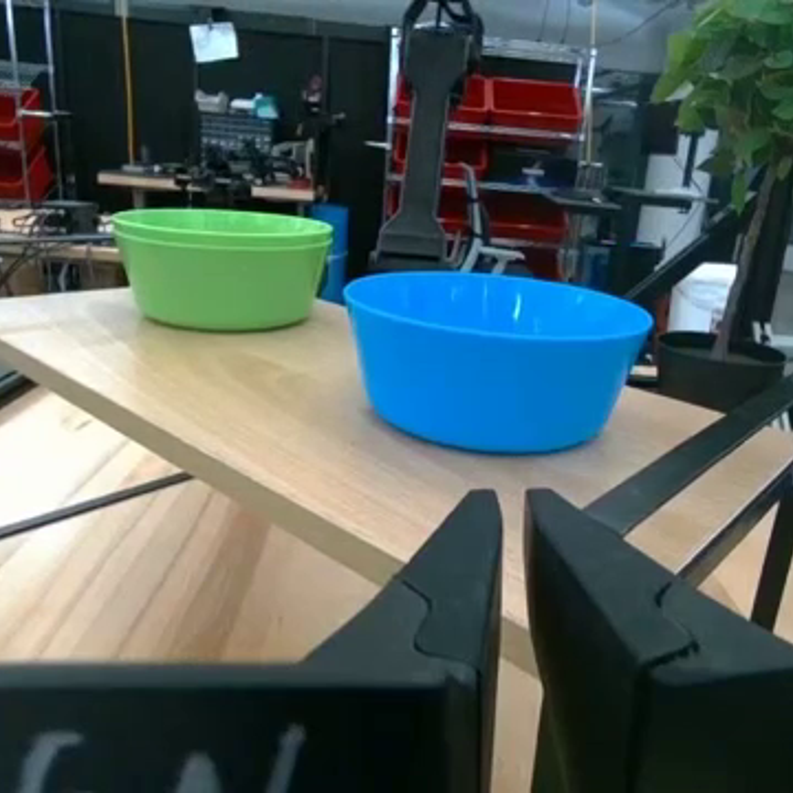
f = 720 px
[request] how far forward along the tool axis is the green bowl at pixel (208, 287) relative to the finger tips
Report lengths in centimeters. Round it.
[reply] About 27cm, forward only.
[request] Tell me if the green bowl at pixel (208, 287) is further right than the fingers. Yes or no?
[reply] no
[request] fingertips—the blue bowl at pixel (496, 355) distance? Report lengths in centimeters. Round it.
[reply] roughly 12cm
